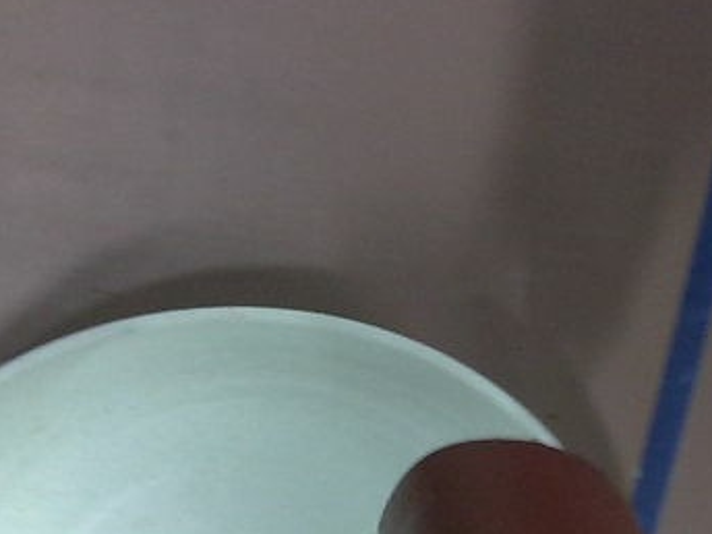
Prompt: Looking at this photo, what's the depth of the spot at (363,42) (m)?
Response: 0.230 m

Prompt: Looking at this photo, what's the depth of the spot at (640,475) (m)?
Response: 0.258 m

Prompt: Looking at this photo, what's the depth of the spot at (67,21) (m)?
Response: 0.227 m

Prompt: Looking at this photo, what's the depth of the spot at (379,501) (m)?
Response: 0.253 m

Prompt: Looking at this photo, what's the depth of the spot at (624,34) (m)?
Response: 0.231 m

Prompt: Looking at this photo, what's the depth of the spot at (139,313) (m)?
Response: 0.242 m

